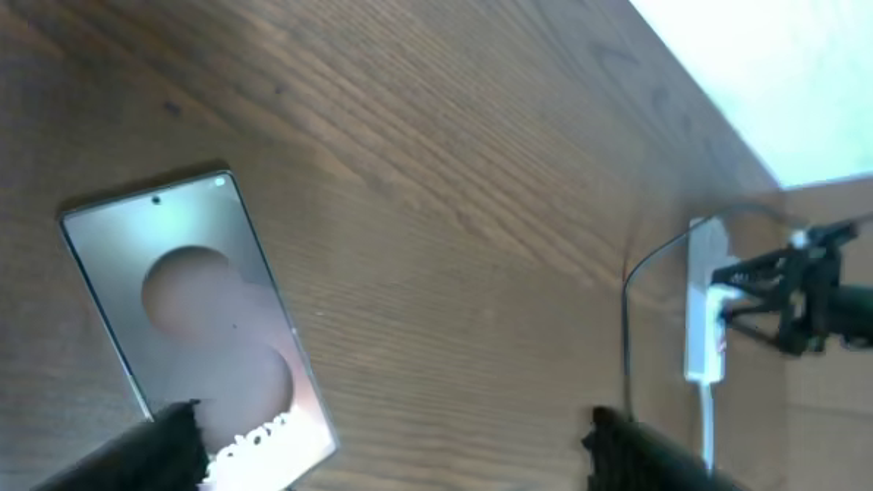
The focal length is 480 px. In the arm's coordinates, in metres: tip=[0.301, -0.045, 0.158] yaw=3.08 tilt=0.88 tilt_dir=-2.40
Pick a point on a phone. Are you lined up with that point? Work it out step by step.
Phone: pixel (164, 248)
Spot straight below the gripper: (178, 368)
Offset right in the picture ~ -0.011 m
Offset up in the picture ~ 0.054 m
Picture right, in the arm's axes = (cos(yaw), sin(yaw)) = (cos(3.08), sin(3.08)) = (-0.998, 0.062)
Picture up, in the arm's axes = (-sin(yaw), cos(yaw)) = (-0.062, -0.998)
Move = offset right * picture right + offset up * picture up = -0.011 * (-0.998, 0.062) + 0.054 * (-0.062, -0.998) = (0.008, -0.055) m
Target = tip + move = (0.301, -0.045) + (0.008, -0.055) = (0.309, -0.100) m
Distance to move = sqrt(0.008**2 + (-0.055)**2) = 0.056 m
Lined up (within 0.02 m)? 0.056 >= 0.02, so no
